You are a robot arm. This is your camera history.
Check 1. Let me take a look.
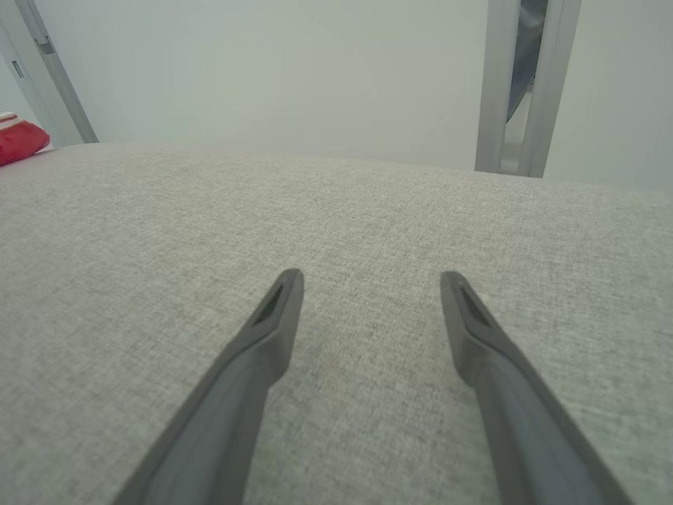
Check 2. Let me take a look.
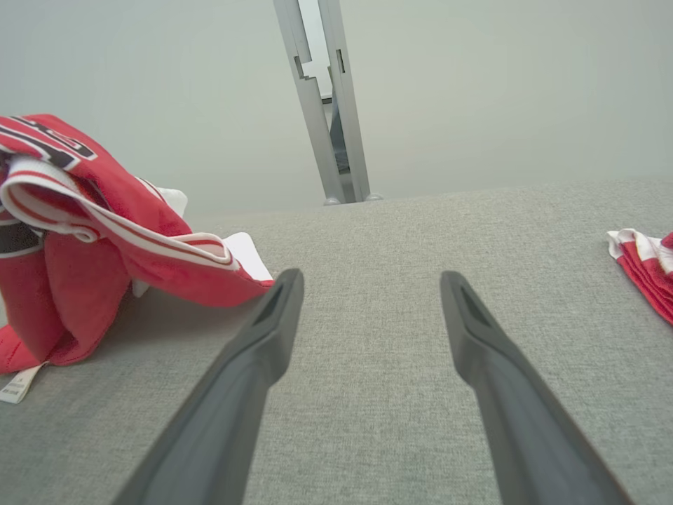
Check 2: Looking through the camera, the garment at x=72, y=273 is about 22 centimeters away.
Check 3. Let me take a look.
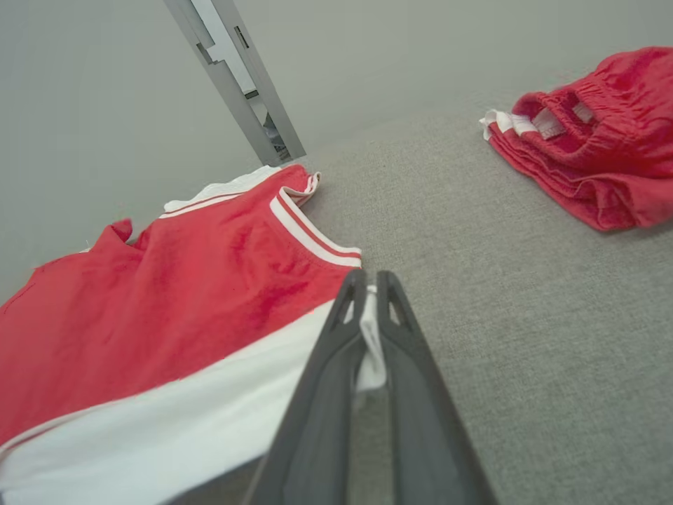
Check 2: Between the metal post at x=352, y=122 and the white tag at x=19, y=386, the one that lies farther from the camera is the metal post.
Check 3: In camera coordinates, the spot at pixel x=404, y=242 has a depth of 22 centimeters.
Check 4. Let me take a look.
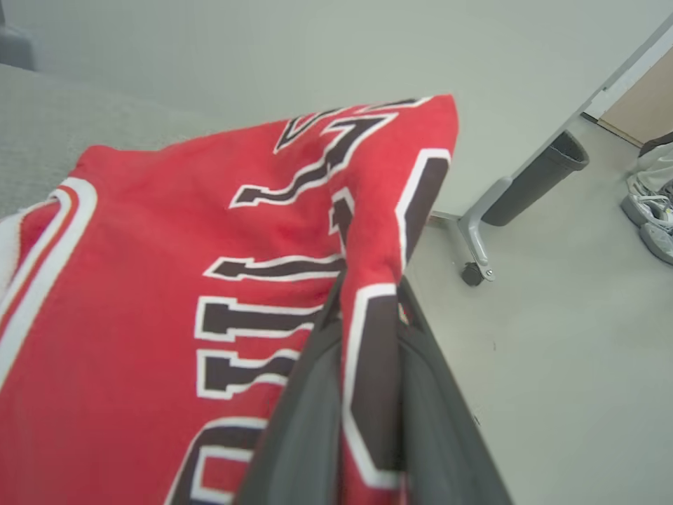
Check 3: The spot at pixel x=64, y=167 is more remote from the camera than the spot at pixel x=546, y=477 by 60 centimeters.
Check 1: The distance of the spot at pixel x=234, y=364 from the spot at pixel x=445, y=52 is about 49 centimeters.
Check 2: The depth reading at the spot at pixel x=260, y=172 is 71 centimeters.
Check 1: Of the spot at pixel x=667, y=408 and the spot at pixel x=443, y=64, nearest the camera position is the spot at pixel x=667, y=408.
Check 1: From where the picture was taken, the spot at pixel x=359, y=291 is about 13 centimeters away.
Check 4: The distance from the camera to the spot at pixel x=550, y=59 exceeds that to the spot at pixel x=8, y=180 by 34 centimeters.
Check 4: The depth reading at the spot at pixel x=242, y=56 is 54 centimeters.
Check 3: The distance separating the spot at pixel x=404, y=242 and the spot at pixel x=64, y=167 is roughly 79 centimeters.
